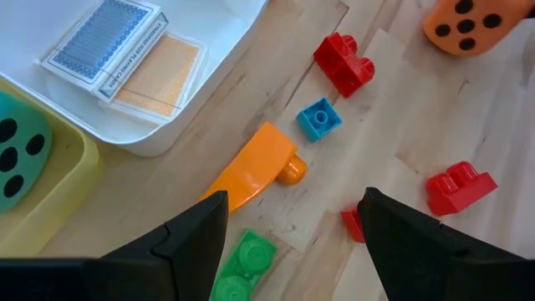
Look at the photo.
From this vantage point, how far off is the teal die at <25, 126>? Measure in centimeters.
18.6cm
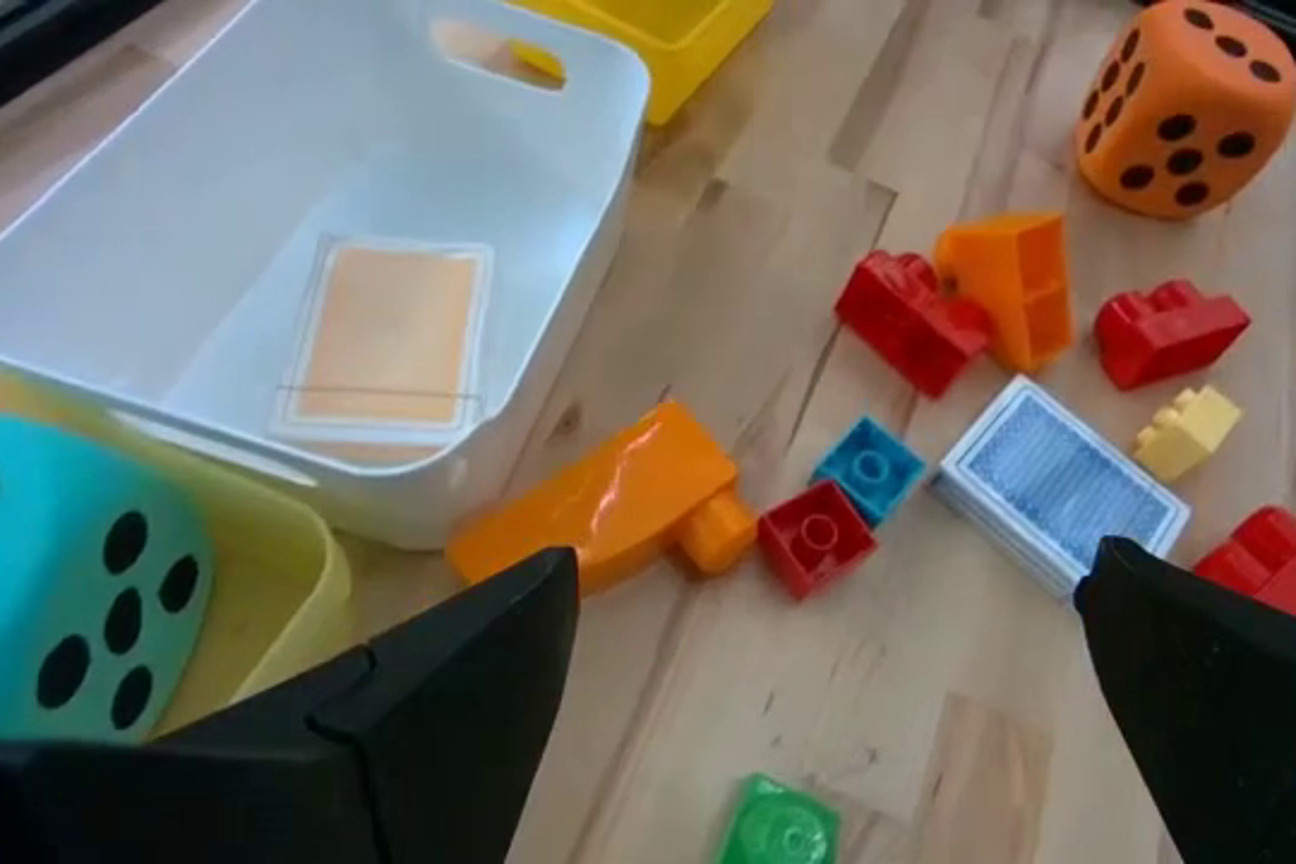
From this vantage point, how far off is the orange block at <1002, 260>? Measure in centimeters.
33.4cm
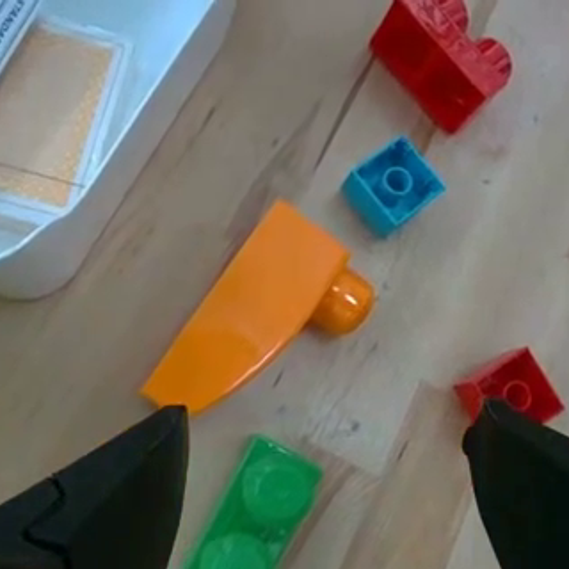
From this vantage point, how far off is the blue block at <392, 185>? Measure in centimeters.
26.2cm
